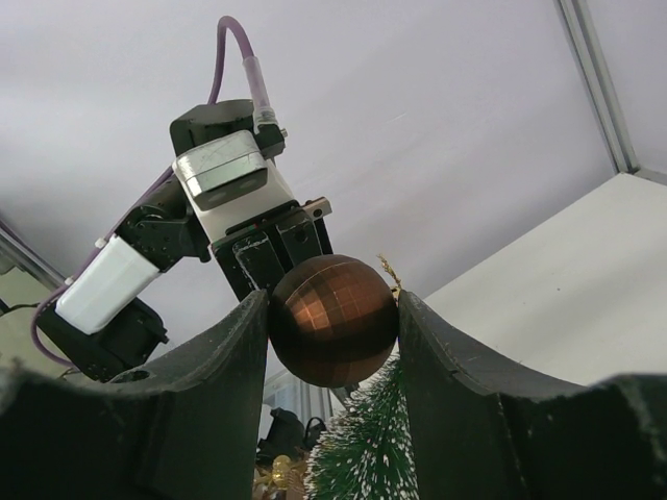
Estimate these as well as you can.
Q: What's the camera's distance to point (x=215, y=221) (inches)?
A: 10.8 in
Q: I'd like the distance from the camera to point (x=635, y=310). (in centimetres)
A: 55.6 cm
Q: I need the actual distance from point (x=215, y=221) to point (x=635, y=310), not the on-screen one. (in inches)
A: 22.7 in
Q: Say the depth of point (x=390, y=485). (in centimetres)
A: 18.6 cm
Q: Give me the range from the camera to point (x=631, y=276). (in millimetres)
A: 602 mm
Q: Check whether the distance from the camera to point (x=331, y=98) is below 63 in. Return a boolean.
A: true
